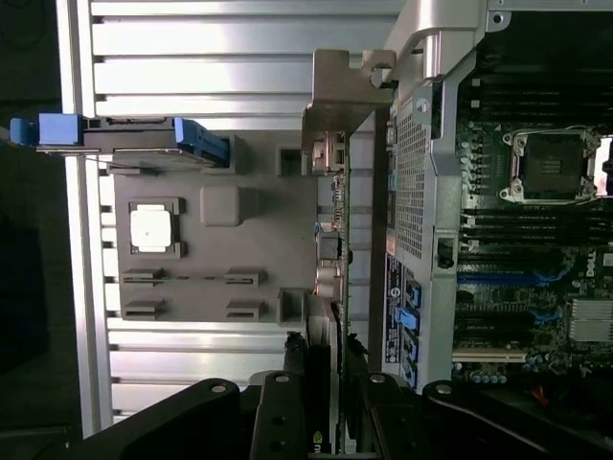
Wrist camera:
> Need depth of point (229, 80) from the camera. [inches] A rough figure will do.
16 in
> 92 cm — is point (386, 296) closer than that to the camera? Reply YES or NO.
YES
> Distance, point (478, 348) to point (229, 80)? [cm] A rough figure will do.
39 cm
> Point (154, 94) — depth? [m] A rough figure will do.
0.40 m
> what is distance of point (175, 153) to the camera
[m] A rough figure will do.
0.26 m
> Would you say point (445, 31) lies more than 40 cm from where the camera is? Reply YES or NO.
NO
